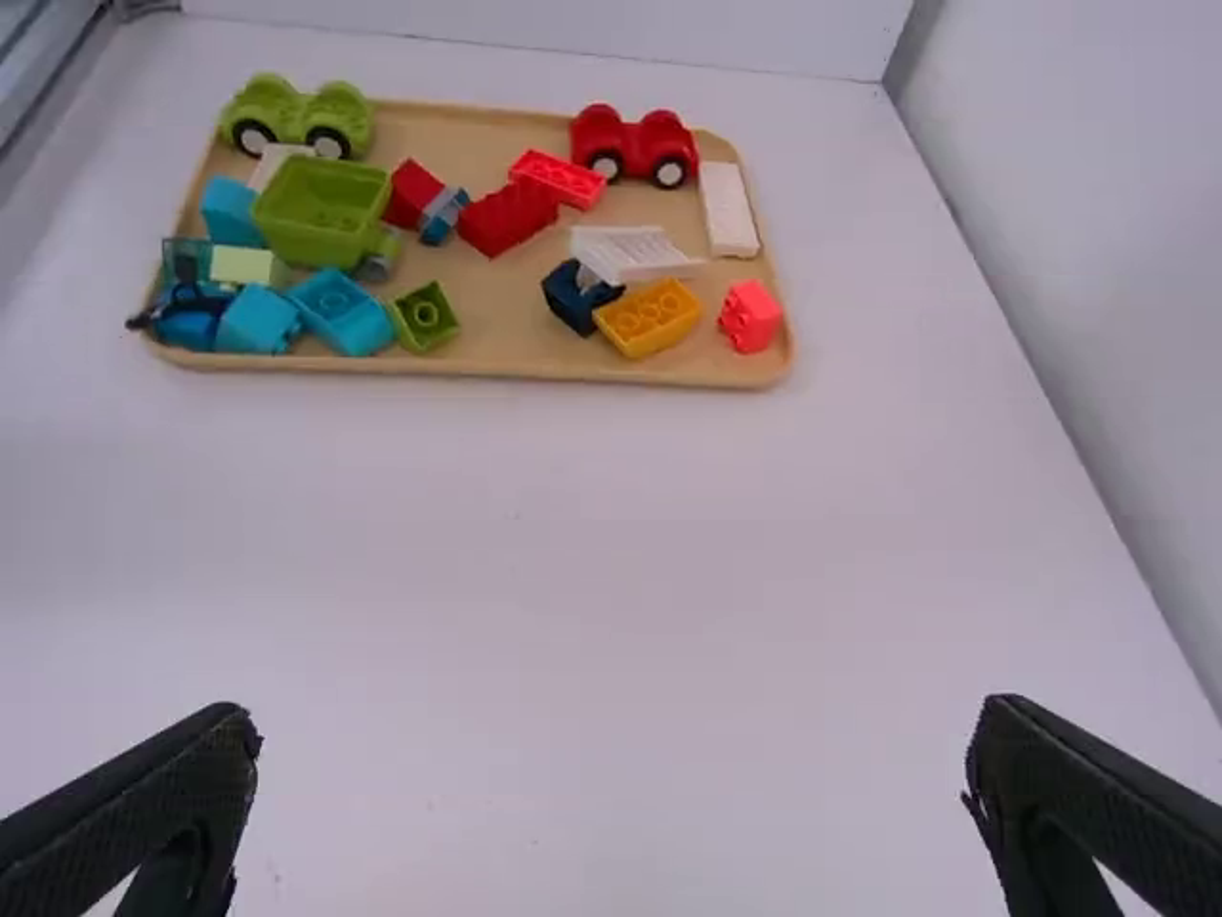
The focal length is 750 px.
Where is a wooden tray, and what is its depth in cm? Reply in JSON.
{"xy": [464, 144], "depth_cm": 55.6}
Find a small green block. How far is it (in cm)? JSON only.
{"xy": [426, 323], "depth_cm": 42.3}
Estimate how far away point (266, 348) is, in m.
0.396
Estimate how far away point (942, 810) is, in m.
0.329
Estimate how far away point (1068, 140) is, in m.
0.518
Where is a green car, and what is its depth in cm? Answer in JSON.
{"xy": [270, 113], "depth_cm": 50.2}
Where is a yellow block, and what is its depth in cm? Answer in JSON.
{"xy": [652, 319], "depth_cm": 44.6}
